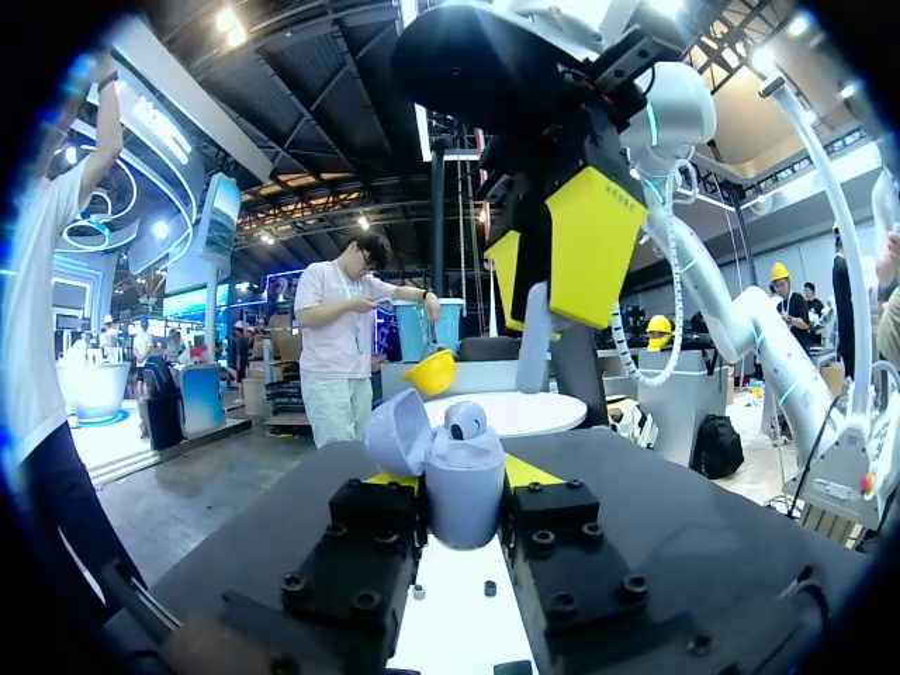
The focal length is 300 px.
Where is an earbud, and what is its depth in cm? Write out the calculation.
Position in the image: (532, 342)
Edge pixels: (529, 392), (543, 282)
Size in pixels = sqrt((543 - 529)^2 + (392 - 282)^2) = 111 px
Real size ≈ 3.1 cm
Distance from the camera = focal length * real size / size in pixels = 300 * 3.1 / 111 = 8.4 cm
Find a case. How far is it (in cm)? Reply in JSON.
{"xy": [463, 477], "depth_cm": 7.9}
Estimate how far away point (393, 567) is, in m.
0.052
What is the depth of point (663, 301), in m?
4.465
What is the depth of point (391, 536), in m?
0.062
